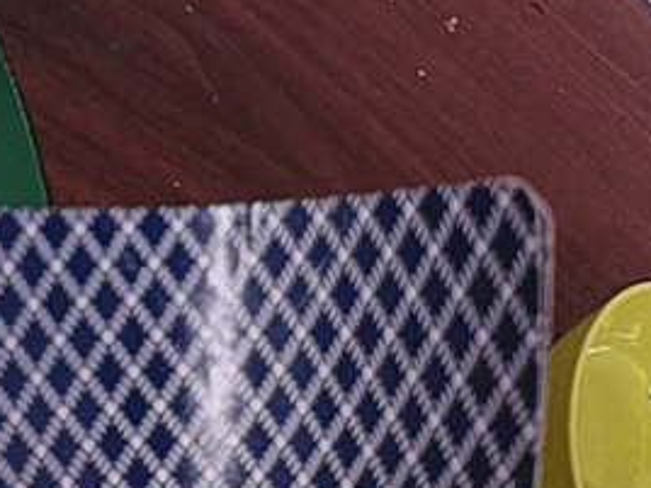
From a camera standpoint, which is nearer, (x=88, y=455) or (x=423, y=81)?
(x=88, y=455)

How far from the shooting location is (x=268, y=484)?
61 millimetres

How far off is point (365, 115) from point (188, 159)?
7.9 cm

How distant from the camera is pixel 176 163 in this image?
27.7 cm

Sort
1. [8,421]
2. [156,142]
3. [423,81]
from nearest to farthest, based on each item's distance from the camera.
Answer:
[8,421], [156,142], [423,81]

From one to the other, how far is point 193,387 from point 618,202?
0.358 m

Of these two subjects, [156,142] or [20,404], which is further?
[156,142]

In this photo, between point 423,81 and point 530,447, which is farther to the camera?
point 423,81

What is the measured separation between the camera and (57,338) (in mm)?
58

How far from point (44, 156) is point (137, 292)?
213mm

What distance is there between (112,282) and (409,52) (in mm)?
300

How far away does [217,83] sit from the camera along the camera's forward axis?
0.963 feet

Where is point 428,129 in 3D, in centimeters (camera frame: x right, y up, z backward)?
(4.3, 4.6, -33.6)

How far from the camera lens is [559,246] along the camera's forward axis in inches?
14.01

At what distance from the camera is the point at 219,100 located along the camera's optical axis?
0.292 metres

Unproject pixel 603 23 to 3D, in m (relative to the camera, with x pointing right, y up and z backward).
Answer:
(0.152, 0.115, -0.417)

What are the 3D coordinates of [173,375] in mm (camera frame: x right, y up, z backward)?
(-11, -10, -60)

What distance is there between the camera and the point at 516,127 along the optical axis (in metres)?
0.361

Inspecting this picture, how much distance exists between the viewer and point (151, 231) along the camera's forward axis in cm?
6.0

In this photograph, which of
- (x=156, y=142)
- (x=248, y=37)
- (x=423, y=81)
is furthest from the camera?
(x=423, y=81)

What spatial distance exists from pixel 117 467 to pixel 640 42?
1.431 ft

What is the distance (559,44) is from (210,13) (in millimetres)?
186

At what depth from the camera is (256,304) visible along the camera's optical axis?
0.061 m
